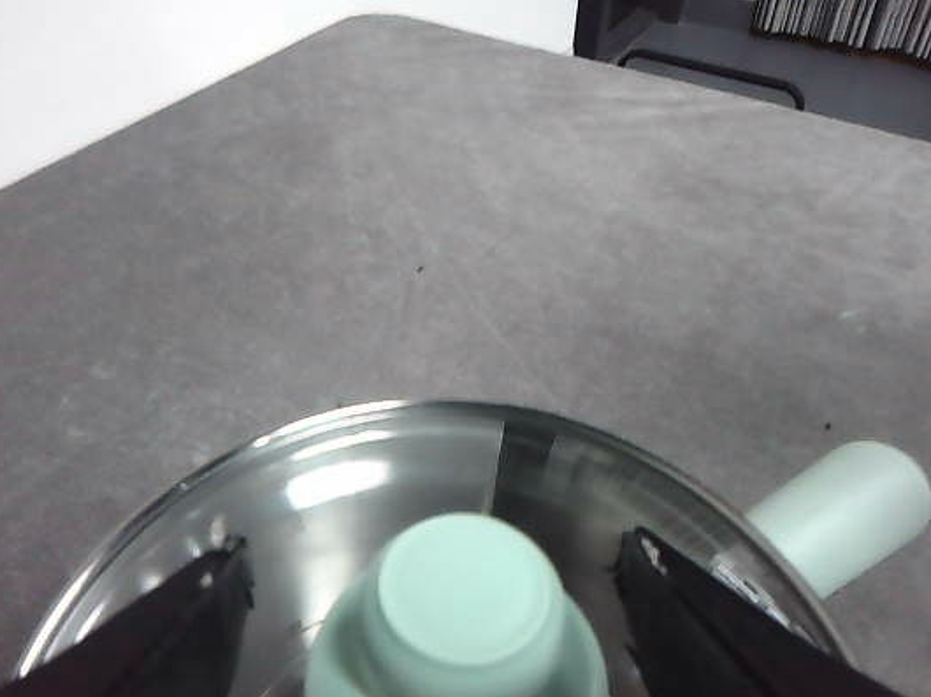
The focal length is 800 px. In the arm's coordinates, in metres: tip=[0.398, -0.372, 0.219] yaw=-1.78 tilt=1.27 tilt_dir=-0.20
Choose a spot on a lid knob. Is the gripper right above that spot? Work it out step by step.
Lid knob: pixel (459, 655)
Going straight down, the gripper lands at: (444, 557)
Error right in the picture ≈ 0.003 m
Error up in the picture ≈ -0.018 m
Picture right, in the arm's axes = (cos(yaw), sin(yaw)) = (cos(-1.78), sin(-1.78)) = (-0.208, -0.978)
Picture up, in the arm's axes = (-sin(yaw), cos(yaw)) = (0.978, -0.208)
Move = error right × picture right + error up × picture up = 0.003 × (-0.208, -0.978) + (-0.018) × (0.978, -0.208) = (-0.018, 0.001) m
New position = tip + move = (0.398, -0.372) + (-0.018, 0.001) = (0.380, -0.371) m
Length of the move = √((-0.018)² + 0.001²) = 0.018 m
Lined up (within 0.02 m)? 0.018 < 0.02, so yes
